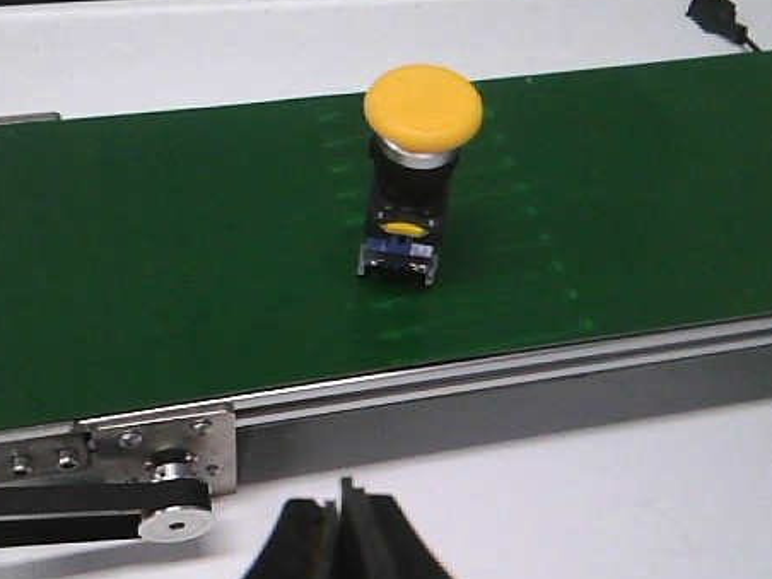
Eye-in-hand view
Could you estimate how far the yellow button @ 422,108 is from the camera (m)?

0.273 m.

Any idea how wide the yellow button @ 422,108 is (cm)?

3.9 cm.

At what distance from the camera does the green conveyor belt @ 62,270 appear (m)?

0.318 m.

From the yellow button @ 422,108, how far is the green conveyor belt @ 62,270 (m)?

0.147 m.

